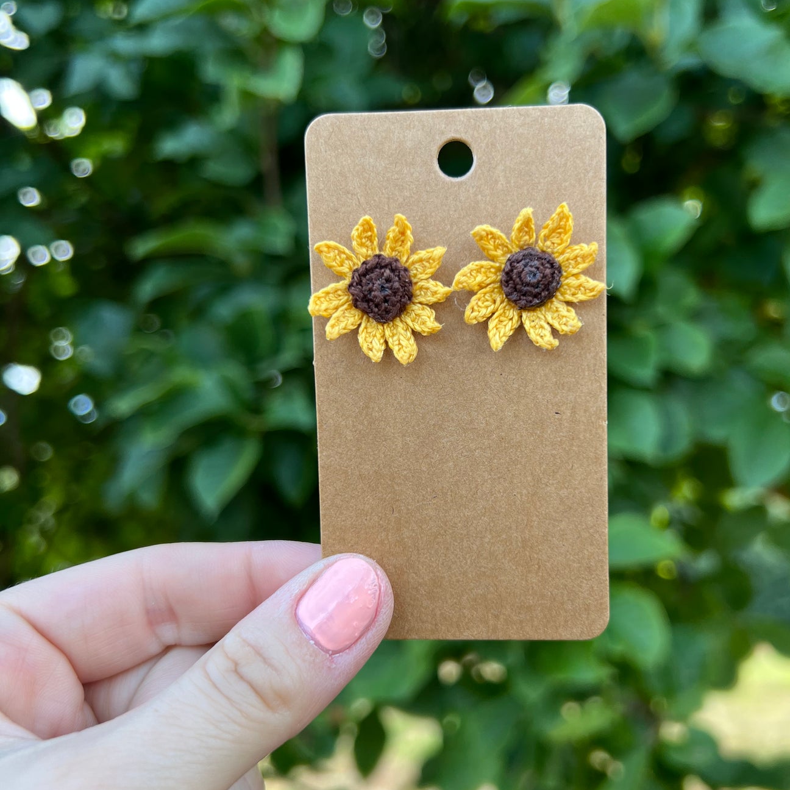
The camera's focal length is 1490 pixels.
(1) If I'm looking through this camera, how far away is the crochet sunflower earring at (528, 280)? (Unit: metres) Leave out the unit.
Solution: 0.252
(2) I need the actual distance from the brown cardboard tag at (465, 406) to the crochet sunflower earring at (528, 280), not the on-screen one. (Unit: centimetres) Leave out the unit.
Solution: 2.5
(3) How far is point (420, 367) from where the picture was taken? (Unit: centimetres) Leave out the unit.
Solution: 25.9
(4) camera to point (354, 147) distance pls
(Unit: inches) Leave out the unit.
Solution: 10.2
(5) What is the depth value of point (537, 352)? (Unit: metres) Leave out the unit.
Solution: 0.258
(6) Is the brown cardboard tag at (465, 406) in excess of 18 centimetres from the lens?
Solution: Yes
